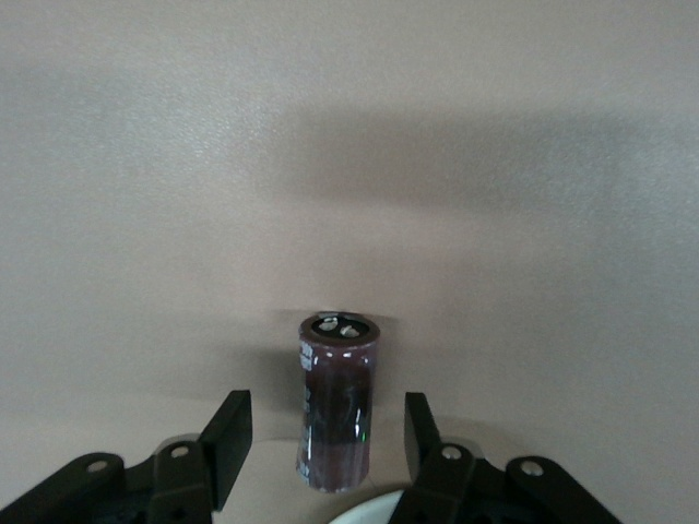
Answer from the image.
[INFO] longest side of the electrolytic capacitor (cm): 6.6
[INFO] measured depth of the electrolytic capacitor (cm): 14.4
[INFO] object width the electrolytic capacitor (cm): 2.4
